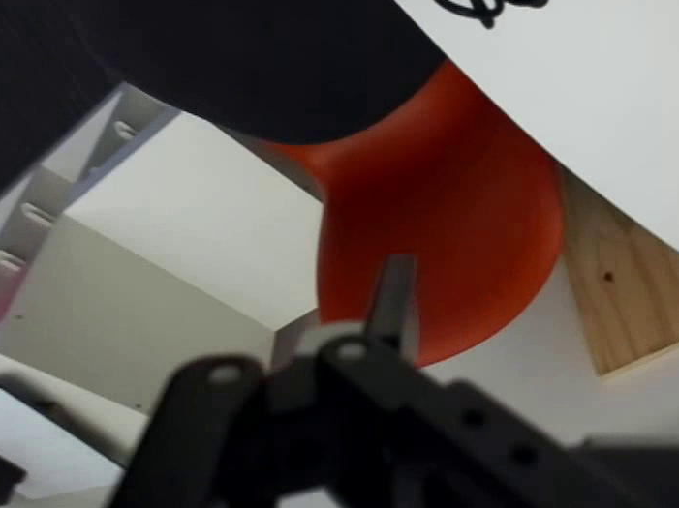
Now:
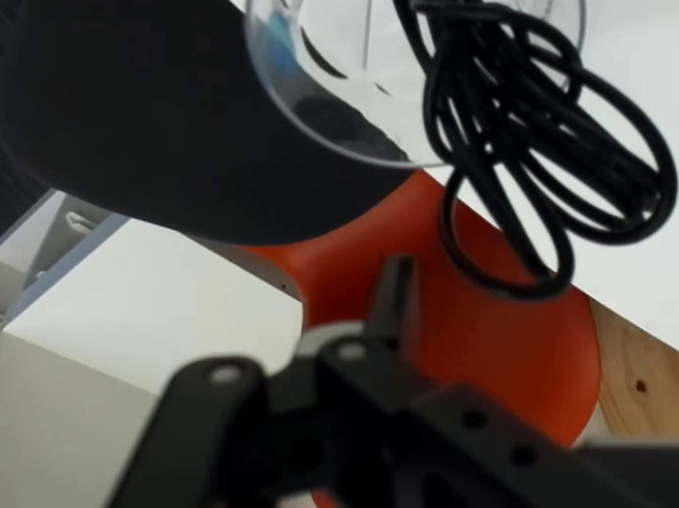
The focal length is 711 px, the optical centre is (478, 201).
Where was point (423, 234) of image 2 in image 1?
[429, 138]
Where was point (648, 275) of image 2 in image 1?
[602, 143]
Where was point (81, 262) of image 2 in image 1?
[134, 154]
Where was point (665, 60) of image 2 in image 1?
out of view
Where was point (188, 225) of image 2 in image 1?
[228, 122]
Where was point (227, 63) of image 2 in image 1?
out of view
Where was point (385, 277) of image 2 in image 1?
on the gripper
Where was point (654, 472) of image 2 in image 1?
on the gripper
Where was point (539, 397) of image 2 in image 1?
[515, 250]
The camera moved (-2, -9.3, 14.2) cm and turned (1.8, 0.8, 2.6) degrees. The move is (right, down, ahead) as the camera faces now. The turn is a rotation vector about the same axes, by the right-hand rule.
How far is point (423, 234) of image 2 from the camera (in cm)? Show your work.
Match in image 1: (429, 138)
Lens distortion: small
Corrected for the turn = (429, 138) rotated by (-1.8, -0.8, -2.6) degrees = (417, 163)
Shift in y = 163 - 234 = -71 px
Pixels from centre = 163 - 201 = -38 px
Depth = (focal length · move down - pixels from centre · move ahead) / shift = (711 · (-9.3) - (-38) · 14.2) / (-71) = (-6612.3 - (-539.6)) / (-71) = -6072.7 / (-71) = 85.5 cm
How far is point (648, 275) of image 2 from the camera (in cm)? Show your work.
Match in image 1: (602, 143)
Lens distortion: small
Corrected for the turn = (602, 143) rotated by (-1.8, -0.8, -2.6) degrees = (589, 160)
Shift in y = 160 - 275 = -115 px
Pixels from centre = 160 - 201 = -41 px
Depth = (focal length · move down - pixels from centre · move ahead) / shift = (711 · (-9.3) - (-41) · 14.2) / (-115) = (-6612.3 - (-582.2)) / (-115) = -6030.1 / (-115) = 52.4 cm
